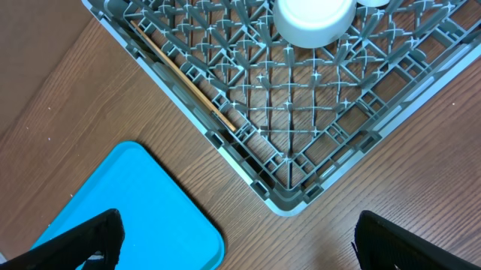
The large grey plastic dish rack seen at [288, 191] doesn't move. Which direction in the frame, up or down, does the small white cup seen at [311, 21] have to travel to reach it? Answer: Down
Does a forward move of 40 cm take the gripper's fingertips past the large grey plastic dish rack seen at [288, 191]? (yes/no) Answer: Yes
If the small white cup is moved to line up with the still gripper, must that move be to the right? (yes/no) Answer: No
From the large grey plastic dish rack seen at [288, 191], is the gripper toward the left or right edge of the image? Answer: Left
